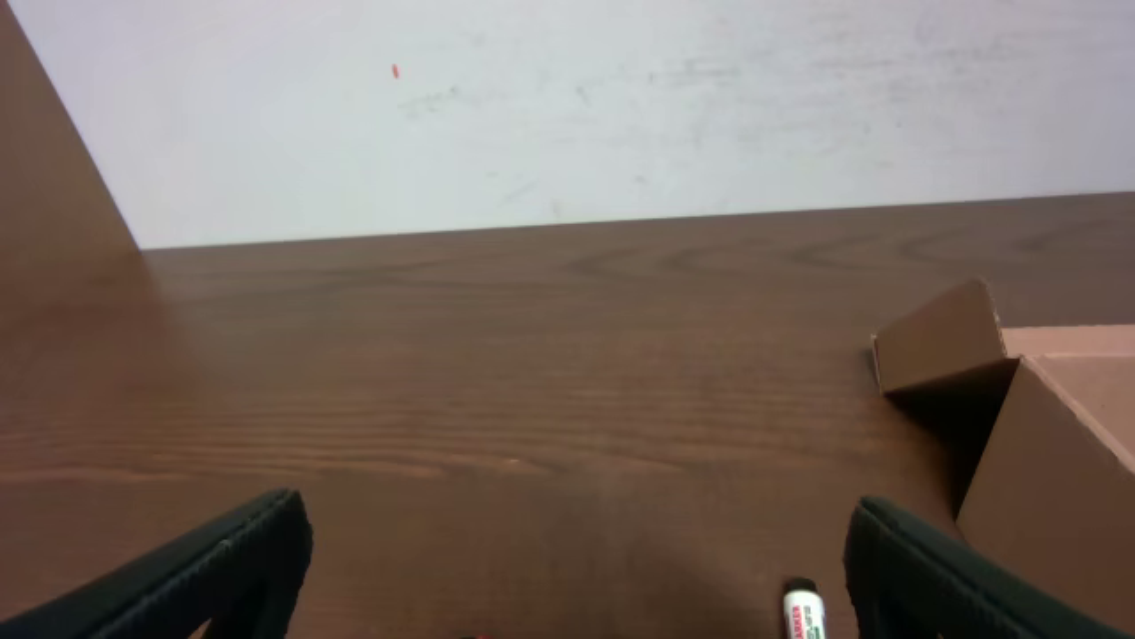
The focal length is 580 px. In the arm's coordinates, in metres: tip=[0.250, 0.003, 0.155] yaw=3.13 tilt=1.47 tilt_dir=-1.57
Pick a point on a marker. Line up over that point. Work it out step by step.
Marker: at (802, 597)
Going straight down, the gripper lands: below the image
Offset right in the image ≈ 0.083 m
Offset up in the image ≈ 0.080 m
Image right, in the arm's axes = (cos(yaw), sin(yaw)) = (cos(3.13), sin(3.13)) = (-1.000, 0.012)
Image up, in the arm's axes = (-sin(yaw), cos(yaw)) = (-0.012, -1.000)
Move = offset right × image right + offset up × image up = 0.083 × (-1.000, 0.012) + 0.080 × (-0.012, -1.000) = (-0.084, -0.079) m
Target = tip + move = (0.250, 0.003) + (-0.084, -0.079) = (0.166, -0.076) m
Distance to move = √((-0.084)² + (-0.079)²) = 0.115 m
Lined up before moving (within 0.02 m)? 0.115 ≥ 0.02, so no
